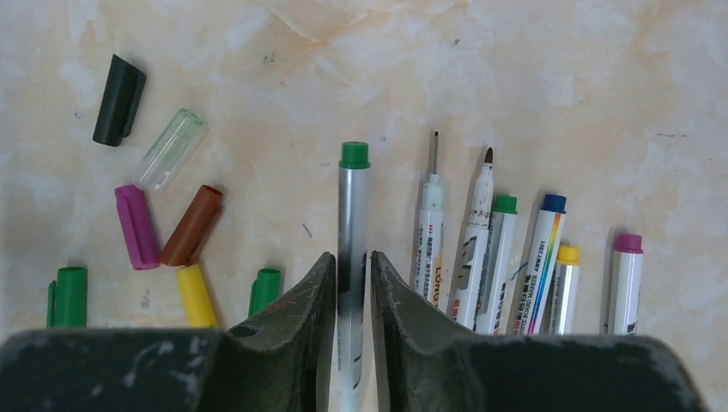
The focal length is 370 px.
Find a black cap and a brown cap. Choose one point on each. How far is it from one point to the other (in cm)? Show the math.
Black cap: pixel (124, 81), depth ≈ 17.1 cm
Brown cap: pixel (185, 244), depth ≈ 17.3 cm
Difference across the image ≈ 8.1 cm
Depth difference = 17.3 - 17.1 = 0.2 cm
Straight-line distance = sqrt(difference across the image^2 + depth difference^2) = sqrt(8.1^2 + 0.2^2) = 8.1 cm
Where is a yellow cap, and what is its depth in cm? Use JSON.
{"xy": [191, 279], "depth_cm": 17.5}
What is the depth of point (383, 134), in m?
0.173
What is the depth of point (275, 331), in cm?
7.3
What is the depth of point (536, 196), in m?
0.169
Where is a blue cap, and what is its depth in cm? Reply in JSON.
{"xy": [555, 201], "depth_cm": 16.1}
